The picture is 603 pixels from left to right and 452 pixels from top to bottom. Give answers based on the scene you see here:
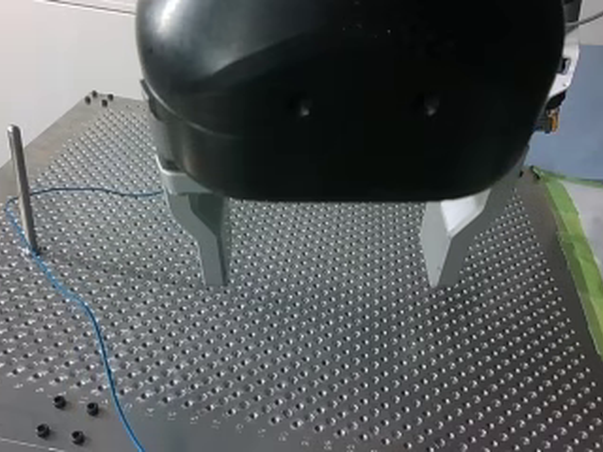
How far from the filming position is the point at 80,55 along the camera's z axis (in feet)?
4.920

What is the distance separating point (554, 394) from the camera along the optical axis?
23.11 inches

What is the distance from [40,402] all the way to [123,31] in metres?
1.176

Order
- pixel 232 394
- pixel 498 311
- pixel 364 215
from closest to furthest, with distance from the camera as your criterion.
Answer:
pixel 232 394 < pixel 498 311 < pixel 364 215

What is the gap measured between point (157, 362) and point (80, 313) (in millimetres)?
107

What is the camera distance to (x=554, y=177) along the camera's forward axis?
1032 mm

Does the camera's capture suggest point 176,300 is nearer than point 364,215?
Yes

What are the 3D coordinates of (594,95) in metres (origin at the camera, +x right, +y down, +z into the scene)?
(0.601, -0.268, 1.204)

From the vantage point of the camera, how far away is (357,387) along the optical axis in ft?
1.824

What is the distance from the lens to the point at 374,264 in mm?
730

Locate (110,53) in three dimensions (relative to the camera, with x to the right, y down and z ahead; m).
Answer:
(-0.494, -0.445, 1.487)

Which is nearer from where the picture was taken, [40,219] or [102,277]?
[102,277]

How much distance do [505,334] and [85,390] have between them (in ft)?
1.479

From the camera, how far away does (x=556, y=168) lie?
107.2 centimetres

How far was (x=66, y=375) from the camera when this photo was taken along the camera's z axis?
51.7 centimetres

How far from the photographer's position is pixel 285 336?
23.62 inches

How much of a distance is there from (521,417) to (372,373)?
14.7 centimetres
